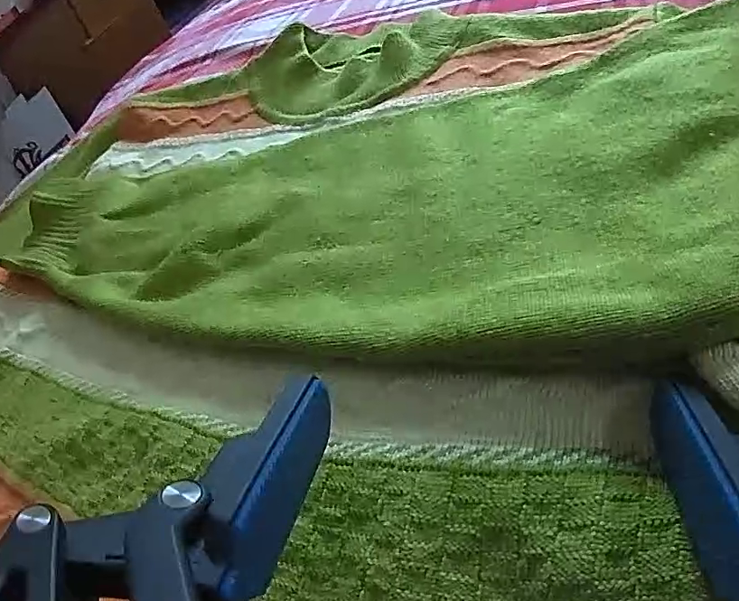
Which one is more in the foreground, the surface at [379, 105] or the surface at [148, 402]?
surface at [148, 402]

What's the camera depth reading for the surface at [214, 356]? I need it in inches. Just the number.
7.1

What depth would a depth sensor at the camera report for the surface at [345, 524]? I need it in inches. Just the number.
4.8

